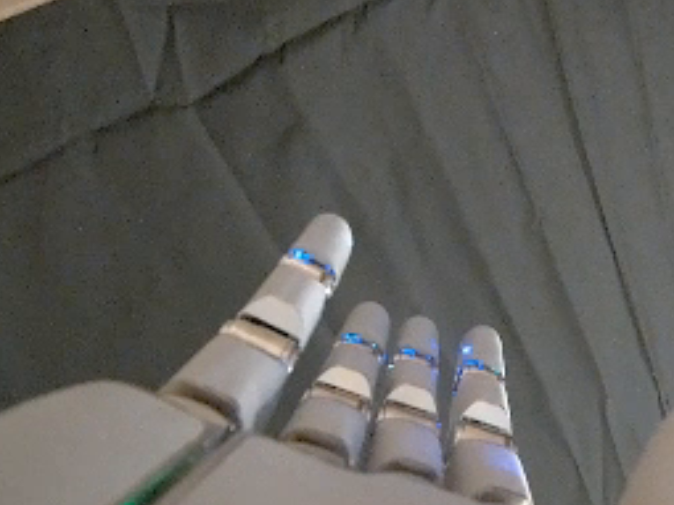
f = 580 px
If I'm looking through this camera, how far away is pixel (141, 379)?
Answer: 0.741 metres, roughly.
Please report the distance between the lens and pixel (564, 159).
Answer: I'd say 0.704 metres.
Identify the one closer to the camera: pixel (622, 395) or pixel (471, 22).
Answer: Pixel (471, 22) is closer to the camera.
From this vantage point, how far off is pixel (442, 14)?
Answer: 0.658 metres, roughly.
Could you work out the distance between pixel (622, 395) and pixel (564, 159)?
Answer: It's about 0.342 metres.
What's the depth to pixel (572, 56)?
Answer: About 0.677 metres from the camera.
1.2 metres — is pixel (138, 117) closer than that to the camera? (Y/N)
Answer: Y
